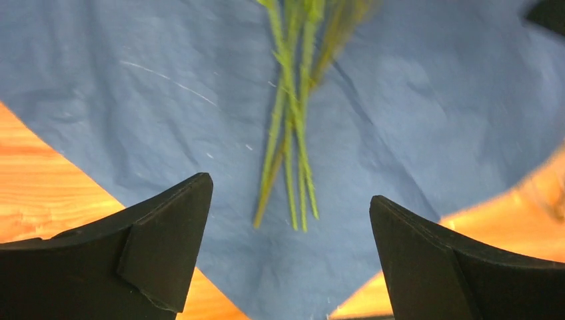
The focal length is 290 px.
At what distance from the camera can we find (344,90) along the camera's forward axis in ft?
0.988

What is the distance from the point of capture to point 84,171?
0.293 metres

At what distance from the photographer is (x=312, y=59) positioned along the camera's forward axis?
0.287 m

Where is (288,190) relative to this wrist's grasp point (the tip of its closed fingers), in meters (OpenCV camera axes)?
(0.002, 0.012, 0.179)

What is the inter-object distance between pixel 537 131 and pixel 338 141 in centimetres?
25.0

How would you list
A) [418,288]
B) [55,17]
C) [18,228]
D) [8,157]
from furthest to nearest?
[18,228], [8,157], [55,17], [418,288]

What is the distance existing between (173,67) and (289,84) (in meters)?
0.113

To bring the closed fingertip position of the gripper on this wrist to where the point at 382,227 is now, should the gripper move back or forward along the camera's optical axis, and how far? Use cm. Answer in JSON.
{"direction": "back", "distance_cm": 2.0}

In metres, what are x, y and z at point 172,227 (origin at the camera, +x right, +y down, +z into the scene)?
(-0.042, 0.024, 0.106)

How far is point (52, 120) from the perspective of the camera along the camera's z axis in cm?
27.5

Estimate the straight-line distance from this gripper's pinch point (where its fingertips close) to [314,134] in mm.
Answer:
172

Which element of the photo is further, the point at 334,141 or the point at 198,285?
the point at 198,285

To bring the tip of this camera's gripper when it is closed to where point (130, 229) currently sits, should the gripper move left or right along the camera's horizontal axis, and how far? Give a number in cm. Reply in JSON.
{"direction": "left", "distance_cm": 4.5}

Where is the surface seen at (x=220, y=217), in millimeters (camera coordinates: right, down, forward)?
(-77, 61, 327)

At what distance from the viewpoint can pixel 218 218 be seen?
12.92 inches

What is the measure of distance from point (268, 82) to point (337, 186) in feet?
0.459

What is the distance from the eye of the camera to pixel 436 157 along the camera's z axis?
13.36 inches

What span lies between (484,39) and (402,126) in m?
0.123

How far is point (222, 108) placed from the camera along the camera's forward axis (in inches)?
11.49

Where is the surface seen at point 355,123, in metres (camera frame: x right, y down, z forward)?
(0.074, -0.043, 0.314)

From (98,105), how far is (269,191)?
0.628ft

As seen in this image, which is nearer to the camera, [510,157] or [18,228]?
[18,228]

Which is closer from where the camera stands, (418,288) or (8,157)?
(418,288)

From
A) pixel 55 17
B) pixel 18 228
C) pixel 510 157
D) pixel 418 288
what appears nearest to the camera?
pixel 418 288

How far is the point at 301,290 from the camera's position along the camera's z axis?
0.373 m

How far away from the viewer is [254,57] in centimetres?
28.1

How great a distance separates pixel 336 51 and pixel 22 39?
286 millimetres
